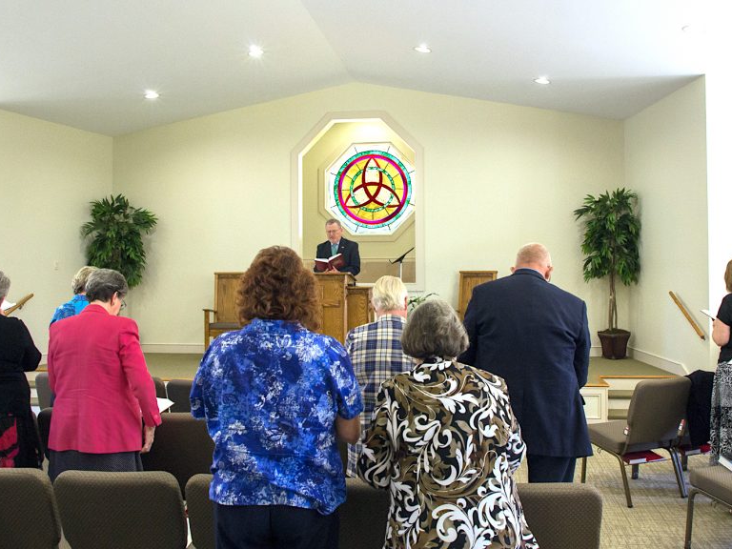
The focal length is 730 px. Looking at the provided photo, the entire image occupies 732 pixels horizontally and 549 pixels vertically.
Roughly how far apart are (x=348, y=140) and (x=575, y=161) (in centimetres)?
388

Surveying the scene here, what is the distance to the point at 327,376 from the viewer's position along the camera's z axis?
1.87 meters

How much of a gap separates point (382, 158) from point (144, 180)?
147 inches

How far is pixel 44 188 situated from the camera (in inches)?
358

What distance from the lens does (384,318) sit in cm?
288

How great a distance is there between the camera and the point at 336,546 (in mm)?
1975

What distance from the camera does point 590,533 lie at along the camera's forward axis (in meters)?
2.03

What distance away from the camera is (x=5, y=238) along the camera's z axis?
27.8 feet

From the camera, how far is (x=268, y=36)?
774 centimetres

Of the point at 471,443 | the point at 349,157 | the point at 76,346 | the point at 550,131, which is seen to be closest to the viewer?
the point at 471,443

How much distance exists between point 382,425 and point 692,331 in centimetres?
633

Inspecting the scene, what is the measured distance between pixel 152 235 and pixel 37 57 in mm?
3517

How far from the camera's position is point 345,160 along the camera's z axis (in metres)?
11.9

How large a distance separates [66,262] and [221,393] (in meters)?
8.40

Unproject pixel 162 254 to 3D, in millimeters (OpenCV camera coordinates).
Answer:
(-2840, -286, 10230)

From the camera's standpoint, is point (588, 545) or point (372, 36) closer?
point (588, 545)

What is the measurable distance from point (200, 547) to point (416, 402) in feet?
2.98

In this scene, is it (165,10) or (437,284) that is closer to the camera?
(165,10)

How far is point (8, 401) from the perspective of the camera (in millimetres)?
2908

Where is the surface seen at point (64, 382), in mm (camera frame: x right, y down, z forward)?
(-1176, 422, 2859)

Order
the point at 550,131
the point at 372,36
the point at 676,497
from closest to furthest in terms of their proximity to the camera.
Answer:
the point at 676,497, the point at 372,36, the point at 550,131

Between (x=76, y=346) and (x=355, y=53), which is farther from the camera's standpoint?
(x=355, y=53)

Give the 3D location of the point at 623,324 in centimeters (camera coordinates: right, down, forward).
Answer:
(331, 64, 938)
